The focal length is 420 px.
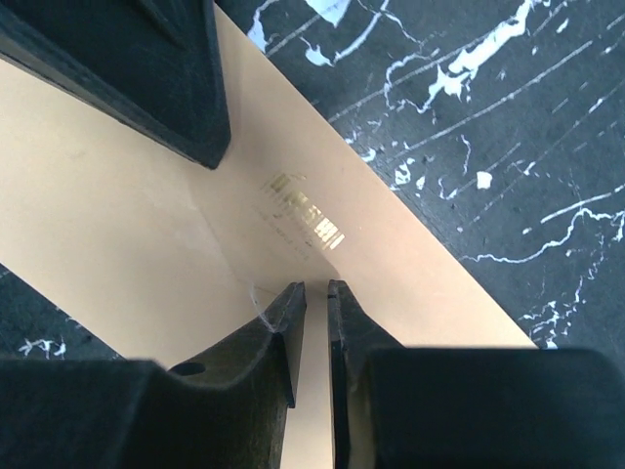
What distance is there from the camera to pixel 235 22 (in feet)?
0.437

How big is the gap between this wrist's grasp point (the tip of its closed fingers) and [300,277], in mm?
6

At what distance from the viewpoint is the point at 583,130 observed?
146mm

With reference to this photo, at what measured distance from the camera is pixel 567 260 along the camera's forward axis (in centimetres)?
15.7

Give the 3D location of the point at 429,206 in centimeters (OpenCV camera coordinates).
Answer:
(4.2, -1.0, 15.0)

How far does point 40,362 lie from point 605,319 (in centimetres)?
19.3

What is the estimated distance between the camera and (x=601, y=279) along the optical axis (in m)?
0.160

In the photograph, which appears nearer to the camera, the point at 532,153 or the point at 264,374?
the point at 264,374

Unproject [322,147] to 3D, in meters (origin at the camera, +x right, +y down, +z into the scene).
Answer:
(0.004, -0.029, 0.142)

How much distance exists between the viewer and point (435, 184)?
0.148 m

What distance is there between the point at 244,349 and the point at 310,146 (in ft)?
0.258

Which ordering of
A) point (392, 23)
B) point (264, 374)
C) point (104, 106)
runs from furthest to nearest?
point (392, 23), point (104, 106), point (264, 374)

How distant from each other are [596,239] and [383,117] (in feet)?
0.313

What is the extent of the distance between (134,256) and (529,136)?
144 mm

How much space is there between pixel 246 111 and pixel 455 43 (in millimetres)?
72

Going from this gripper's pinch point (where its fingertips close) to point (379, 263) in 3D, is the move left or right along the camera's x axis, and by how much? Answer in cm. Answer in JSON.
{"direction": "right", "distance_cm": 2.4}

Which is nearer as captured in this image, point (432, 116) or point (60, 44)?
point (60, 44)

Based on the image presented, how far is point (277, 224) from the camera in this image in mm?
147

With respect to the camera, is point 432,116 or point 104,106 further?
point 432,116

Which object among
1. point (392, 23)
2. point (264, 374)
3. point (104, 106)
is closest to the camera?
point (264, 374)

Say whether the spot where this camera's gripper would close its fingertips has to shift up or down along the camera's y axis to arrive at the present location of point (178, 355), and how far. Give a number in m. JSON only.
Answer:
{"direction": "down", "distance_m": 0.025}

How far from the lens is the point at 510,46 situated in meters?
0.139

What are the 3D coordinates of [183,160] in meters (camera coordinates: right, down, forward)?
(-0.042, -0.024, 0.141)

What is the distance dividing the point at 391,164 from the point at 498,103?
4.2 cm

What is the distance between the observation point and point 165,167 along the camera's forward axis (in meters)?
0.141

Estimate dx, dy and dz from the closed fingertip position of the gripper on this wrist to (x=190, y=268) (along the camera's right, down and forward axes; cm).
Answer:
(-4.2, -0.7, -0.1)

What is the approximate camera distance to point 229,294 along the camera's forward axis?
0.151 metres
